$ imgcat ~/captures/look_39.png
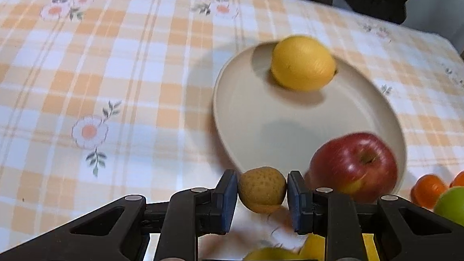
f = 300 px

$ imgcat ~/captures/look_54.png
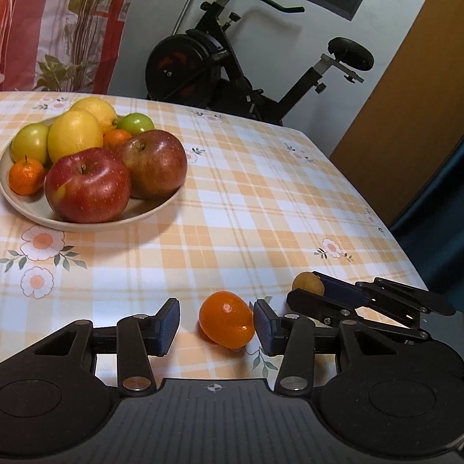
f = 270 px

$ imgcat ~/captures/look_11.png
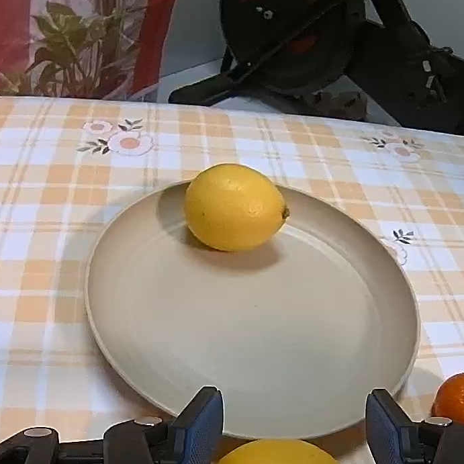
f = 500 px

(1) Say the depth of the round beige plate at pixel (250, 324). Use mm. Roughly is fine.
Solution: about 296 millimetres
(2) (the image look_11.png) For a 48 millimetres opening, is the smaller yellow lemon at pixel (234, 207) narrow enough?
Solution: no
